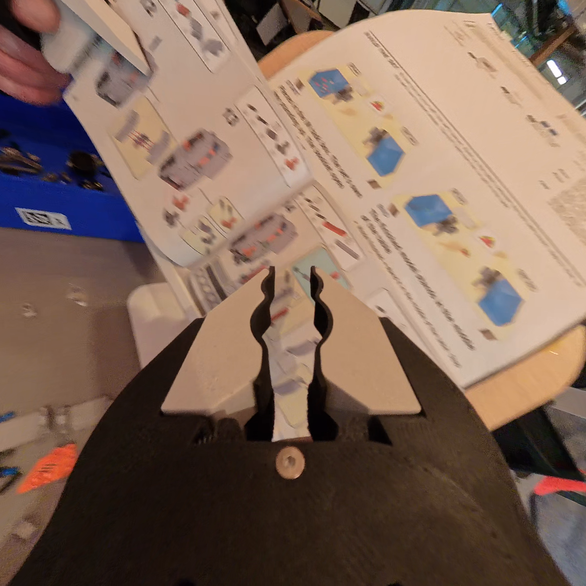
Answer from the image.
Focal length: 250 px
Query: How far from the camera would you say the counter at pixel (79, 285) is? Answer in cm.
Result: 31.2
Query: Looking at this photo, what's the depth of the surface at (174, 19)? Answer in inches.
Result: 6.5
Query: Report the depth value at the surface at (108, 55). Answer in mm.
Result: 179
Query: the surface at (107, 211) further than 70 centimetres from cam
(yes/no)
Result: no
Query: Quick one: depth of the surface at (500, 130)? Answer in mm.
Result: 192
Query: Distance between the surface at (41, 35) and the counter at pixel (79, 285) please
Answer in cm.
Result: 24.0
